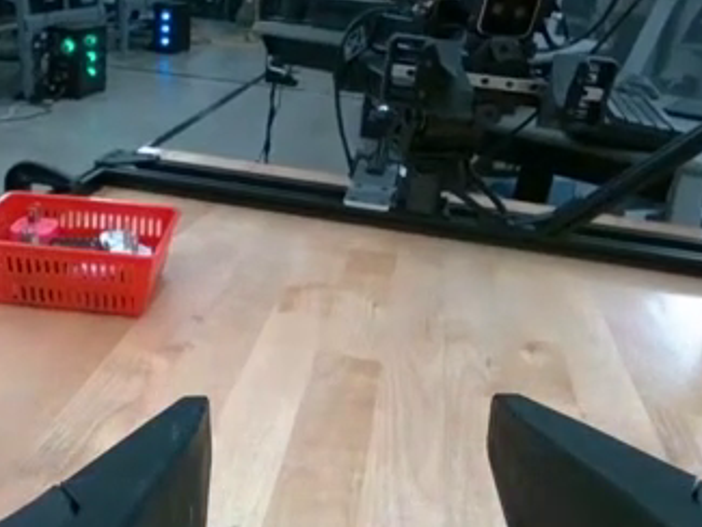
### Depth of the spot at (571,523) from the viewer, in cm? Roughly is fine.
Roughly 8 centimeters.

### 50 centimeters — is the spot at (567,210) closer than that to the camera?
No.

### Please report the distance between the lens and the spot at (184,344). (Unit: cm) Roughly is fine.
Roughly 51 centimeters.

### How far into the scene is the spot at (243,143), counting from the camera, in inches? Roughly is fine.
Roughly 148 inches.

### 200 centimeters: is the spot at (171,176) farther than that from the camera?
No.

